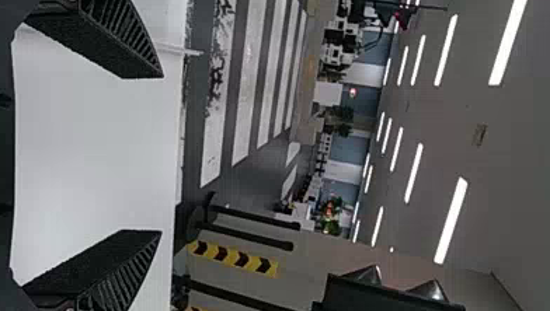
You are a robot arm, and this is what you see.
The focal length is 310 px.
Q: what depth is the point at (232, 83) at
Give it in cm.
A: Its depth is about 290.3 centimetres.
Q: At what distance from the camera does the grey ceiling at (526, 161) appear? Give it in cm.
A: Looks like 264.0 centimetres.
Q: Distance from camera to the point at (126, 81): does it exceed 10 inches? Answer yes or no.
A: yes
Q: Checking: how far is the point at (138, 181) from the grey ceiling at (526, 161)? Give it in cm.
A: Best guess: 319.8 centimetres.
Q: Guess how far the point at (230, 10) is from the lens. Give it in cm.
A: Roughly 254.2 centimetres from the viewpoint.
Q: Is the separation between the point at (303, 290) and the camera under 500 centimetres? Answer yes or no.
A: yes
